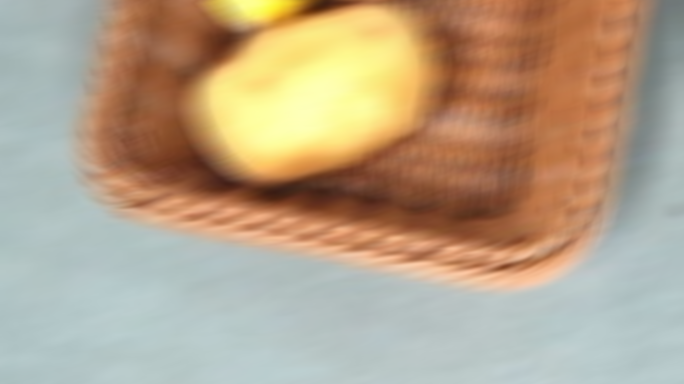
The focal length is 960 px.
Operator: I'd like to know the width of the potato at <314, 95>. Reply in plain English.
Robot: Best guess: 5.6 cm.
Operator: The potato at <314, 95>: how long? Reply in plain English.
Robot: around 9.2 cm
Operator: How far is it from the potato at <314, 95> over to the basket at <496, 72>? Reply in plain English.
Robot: Best guess: 9.3 cm.
